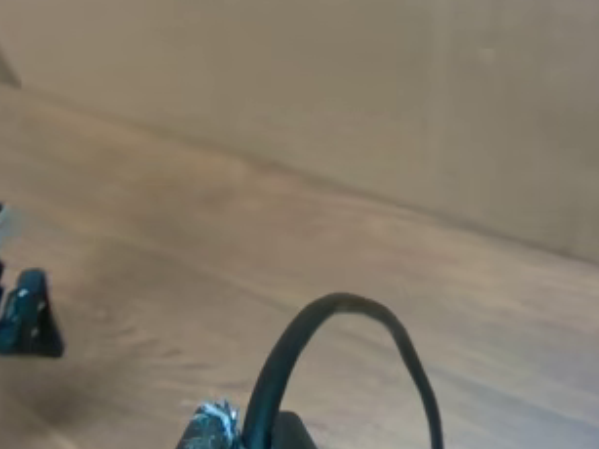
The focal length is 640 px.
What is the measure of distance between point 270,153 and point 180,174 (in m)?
0.123

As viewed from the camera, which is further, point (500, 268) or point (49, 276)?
point (49, 276)

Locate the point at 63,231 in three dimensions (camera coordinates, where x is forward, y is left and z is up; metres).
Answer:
(0.773, 0.294, -0.008)

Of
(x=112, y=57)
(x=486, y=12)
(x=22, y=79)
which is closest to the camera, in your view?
(x=486, y=12)

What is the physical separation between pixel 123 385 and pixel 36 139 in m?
0.447

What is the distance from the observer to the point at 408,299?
62.9 cm

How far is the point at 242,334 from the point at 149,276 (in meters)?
0.140

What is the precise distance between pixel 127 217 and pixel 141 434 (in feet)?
0.916

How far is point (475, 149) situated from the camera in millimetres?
580

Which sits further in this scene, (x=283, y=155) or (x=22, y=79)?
(x=22, y=79)

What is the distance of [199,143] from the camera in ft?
2.716

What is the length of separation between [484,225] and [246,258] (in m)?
0.252

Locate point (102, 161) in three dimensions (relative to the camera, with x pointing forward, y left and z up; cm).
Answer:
(84.4, 26.8, 8.6)

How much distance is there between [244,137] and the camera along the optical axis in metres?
0.766

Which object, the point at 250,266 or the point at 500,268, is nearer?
the point at 500,268

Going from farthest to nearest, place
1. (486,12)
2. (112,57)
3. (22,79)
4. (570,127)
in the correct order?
(22,79)
(112,57)
(570,127)
(486,12)

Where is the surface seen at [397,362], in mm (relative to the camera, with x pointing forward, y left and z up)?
(591, -89, -126)

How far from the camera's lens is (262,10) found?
1.927 ft

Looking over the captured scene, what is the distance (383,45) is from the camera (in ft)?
1.784

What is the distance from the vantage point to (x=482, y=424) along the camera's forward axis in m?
0.543

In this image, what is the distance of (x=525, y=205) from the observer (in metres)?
0.601

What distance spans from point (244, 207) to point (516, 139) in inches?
12.64

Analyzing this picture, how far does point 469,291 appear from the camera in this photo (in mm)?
623
